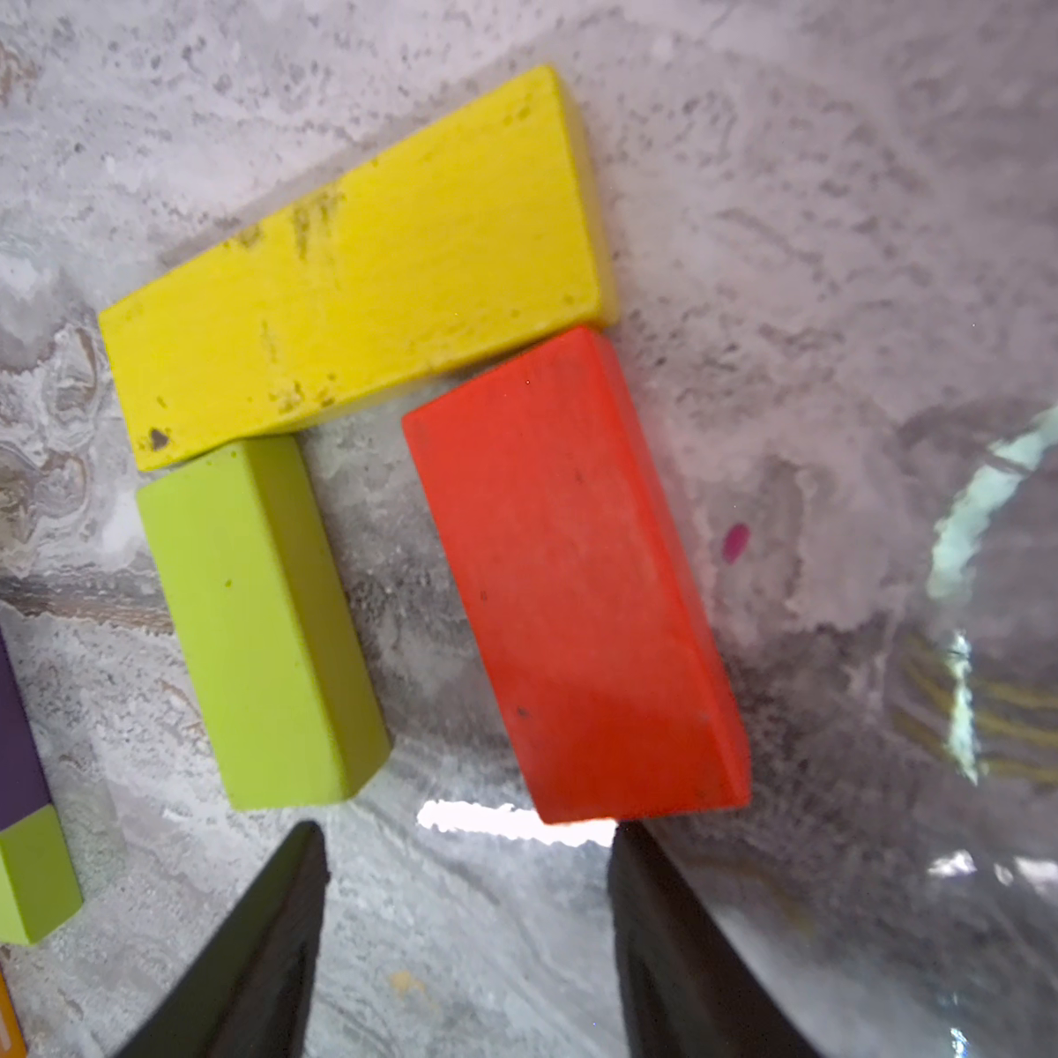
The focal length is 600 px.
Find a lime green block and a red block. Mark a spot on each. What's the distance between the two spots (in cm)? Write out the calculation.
Lime green block: at (264, 623), depth ≈ 10.3 cm
Red block: at (577, 588), depth ≈ 7.8 cm
Gap across the image ≈ 5.0 cm
Depth gap = 10.3 - 7.8 = 2.5 cm
Distance = √(gap across the image² + depth gap²) = √(5.0² + 2.5²) = 5.6 cm
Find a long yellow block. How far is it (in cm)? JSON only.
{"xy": [365, 266], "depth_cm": 8.4}
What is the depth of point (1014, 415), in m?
0.069
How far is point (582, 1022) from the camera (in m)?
0.106
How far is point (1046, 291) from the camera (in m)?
0.066
